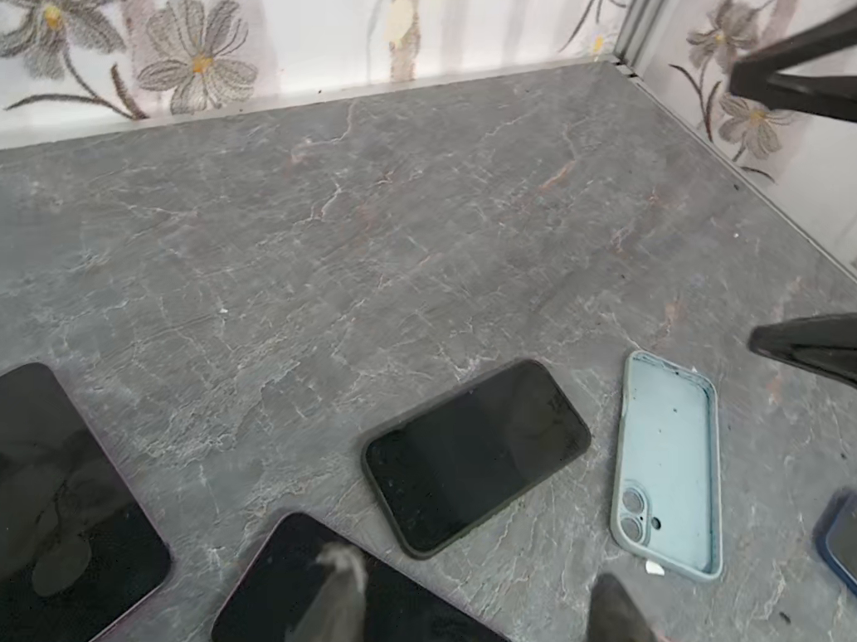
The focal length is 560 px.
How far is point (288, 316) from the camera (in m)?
0.393
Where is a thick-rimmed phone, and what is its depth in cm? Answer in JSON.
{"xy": [474, 454], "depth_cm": 36.3}
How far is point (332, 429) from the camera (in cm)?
35.2
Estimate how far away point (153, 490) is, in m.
0.303
